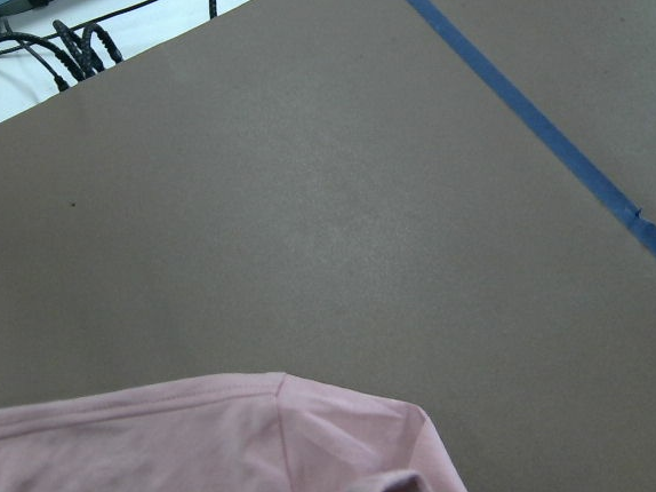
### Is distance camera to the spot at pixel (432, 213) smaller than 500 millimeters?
Yes

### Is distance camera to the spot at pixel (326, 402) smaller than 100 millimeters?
No

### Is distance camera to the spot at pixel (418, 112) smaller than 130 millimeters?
No

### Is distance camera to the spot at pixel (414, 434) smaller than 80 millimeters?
No

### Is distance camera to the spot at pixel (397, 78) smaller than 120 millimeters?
No

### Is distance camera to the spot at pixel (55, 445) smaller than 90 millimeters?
No

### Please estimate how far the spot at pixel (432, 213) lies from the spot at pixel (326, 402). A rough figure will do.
Looks like 98 millimeters.

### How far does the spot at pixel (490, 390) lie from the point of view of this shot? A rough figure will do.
Around 204 millimeters.

